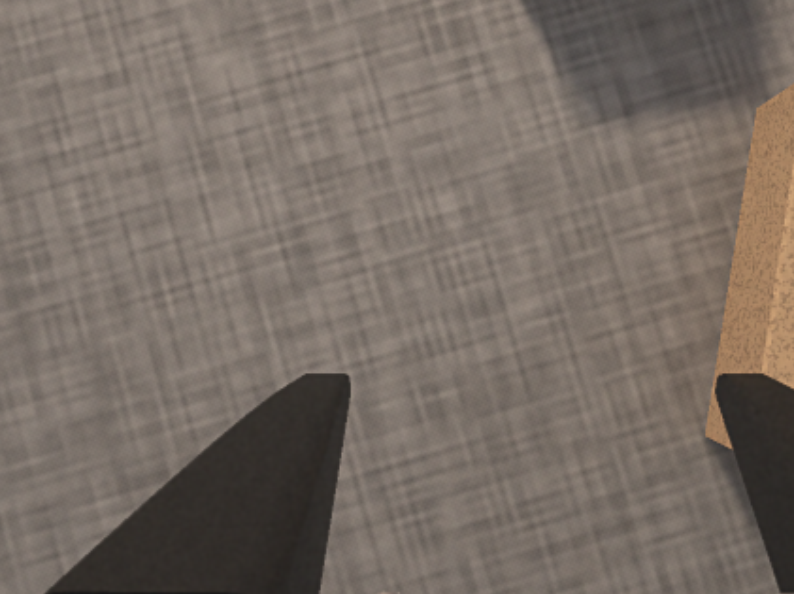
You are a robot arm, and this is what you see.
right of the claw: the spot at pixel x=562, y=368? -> Yes
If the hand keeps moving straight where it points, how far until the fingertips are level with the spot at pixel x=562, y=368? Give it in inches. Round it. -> 2 inches
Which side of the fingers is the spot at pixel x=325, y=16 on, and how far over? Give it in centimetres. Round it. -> 5 centimetres to the left
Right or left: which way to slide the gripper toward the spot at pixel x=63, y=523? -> Left
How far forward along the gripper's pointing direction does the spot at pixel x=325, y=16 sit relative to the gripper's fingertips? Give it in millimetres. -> 100 millimetres
